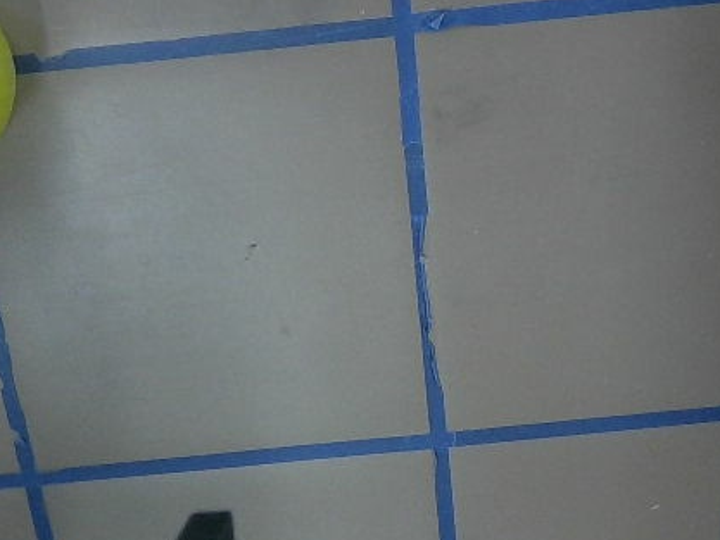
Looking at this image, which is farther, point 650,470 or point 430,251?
point 650,470

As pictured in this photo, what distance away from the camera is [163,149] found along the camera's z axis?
0.44 m

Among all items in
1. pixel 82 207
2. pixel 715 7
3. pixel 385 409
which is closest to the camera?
pixel 715 7

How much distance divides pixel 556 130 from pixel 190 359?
9.62 inches

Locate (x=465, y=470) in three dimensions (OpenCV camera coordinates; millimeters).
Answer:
(64, 121, 488)

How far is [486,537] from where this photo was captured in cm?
50.2

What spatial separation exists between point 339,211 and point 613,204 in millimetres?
152

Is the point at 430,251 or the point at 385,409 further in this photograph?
the point at 385,409

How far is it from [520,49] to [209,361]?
0.25 meters

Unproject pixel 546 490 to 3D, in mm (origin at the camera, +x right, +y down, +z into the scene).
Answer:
(114, 135, 490)

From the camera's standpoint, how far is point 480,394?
1.550 ft

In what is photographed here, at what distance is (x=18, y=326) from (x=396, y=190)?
229 mm

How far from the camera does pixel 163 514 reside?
1.659 feet

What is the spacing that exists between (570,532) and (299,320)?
21.6cm

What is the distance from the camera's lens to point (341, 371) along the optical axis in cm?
47.2

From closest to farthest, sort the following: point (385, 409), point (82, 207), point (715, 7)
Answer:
point (715, 7)
point (82, 207)
point (385, 409)

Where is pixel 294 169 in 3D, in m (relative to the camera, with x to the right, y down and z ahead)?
(-0.035, -0.054, 0.437)

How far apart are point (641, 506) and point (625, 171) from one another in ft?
0.69

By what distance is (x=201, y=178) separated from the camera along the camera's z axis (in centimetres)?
44.0

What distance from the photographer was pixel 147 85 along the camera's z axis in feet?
1.40

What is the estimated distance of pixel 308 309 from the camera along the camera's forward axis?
46.1 centimetres

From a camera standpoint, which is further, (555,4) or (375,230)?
(375,230)

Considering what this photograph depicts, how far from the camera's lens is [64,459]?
1.630ft
